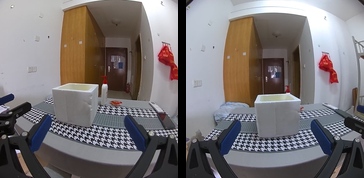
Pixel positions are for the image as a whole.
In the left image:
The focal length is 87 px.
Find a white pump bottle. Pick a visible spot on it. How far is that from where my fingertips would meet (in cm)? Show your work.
Where the fingertips would meet: pixel (88, 113), depth ≈ 12.9 cm
White pump bottle: pixel (104, 93), depth ≈ 56.8 cm
Forward = object depth - fingertip depth = 56.8 - 12.9 = 43.9 cm
Right of the fingertips ≈ 11.0 cm
Down from the fingertips ≈ -1.1 cm
Total distance = √(forward² + right² + down²) = √(43.9² + 11.0² + (-1.1)²) = 45.3 cm
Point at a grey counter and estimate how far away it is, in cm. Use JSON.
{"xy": [101, 152], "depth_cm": 22.0}
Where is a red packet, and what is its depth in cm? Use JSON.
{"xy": [116, 102], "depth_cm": 57.5}
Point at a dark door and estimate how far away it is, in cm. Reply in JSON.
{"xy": [117, 67], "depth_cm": 374.8}
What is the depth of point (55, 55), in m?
1.598
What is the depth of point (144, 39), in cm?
139.4
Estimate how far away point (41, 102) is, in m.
1.384
